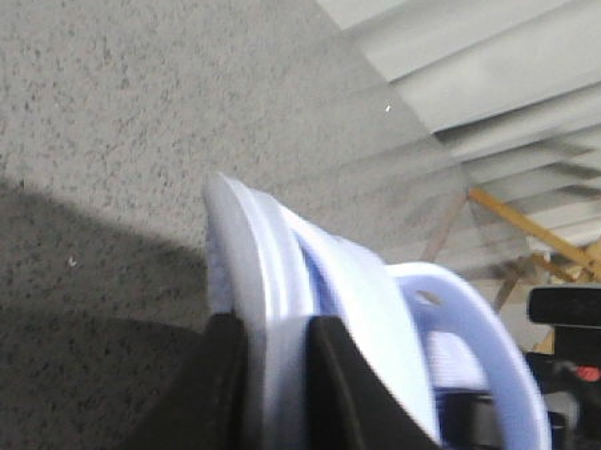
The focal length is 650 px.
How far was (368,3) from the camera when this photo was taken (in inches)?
24.53

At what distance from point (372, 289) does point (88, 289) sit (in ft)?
0.421

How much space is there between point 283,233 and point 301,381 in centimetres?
3.5

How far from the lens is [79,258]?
0.251m

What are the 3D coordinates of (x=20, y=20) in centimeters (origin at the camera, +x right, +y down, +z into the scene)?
(-11.1, -8.1, 25.4)

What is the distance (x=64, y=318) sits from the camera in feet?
0.780

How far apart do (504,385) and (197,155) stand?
0.185 metres

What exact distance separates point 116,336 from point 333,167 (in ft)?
0.987

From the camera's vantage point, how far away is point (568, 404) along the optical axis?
1.139 ft

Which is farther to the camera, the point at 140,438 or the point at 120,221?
the point at 120,221

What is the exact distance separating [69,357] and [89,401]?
18 mm

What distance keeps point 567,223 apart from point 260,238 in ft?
4.283

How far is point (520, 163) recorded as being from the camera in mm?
1064

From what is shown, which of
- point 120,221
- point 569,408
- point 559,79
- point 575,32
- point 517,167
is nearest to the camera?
point 120,221

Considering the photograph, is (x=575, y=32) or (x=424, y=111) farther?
(x=424, y=111)

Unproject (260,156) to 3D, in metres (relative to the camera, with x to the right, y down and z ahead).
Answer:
(-0.025, -0.044, 0.414)

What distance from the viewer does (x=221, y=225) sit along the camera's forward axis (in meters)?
0.137

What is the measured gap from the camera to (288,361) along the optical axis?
0.110 m

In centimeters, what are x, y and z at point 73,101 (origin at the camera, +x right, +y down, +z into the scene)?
(-9.5, -5.2, 27.1)

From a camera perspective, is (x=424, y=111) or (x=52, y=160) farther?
(x=424, y=111)

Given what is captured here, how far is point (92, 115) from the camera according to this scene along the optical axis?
27.9 centimetres

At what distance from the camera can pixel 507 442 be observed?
10.87 inches

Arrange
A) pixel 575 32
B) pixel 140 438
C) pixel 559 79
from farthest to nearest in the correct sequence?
pixel 559 79 → pixel 575 32 → pixel 140 438
